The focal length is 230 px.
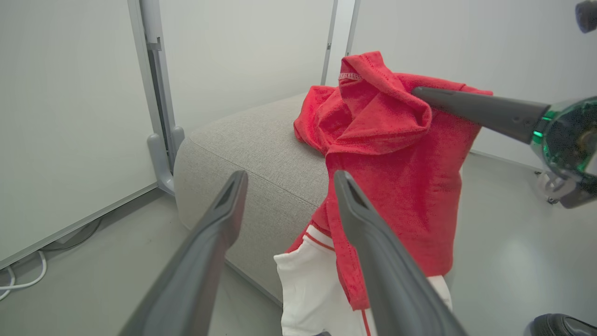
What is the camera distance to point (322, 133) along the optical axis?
373 millimetres

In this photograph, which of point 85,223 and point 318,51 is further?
point 318,51

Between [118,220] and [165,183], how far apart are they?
169mm

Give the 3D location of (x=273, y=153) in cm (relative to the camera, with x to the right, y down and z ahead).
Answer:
(-4.5, -1.3, 40.1)

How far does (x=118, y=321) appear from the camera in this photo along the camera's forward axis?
1.476ft

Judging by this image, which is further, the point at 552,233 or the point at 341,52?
the point at 341,52

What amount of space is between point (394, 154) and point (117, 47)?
2.162 feet

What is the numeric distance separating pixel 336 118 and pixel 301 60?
97.6cm

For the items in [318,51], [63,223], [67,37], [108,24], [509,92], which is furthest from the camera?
[318,51]

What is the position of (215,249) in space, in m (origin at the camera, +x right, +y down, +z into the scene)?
(-0.026, 0.027, 0.070)

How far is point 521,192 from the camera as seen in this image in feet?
3.41

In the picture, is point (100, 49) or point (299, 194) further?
point (100, 49)

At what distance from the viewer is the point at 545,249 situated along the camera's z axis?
74.5cm

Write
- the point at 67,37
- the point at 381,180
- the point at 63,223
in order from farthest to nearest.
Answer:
1. the point at 63,223
2. the point at 67,37
3. the point at 381,180

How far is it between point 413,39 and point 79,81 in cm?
133.2

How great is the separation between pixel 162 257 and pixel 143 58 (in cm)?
52.2

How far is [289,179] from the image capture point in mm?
357

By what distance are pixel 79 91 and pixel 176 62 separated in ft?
0.83

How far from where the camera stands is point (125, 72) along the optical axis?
0.55 m

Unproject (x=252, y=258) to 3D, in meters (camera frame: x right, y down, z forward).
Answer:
(-0.085, 0.177, 0.413)

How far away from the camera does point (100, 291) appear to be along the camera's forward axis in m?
0.50

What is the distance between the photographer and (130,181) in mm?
654

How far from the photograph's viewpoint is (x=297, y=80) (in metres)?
1.26
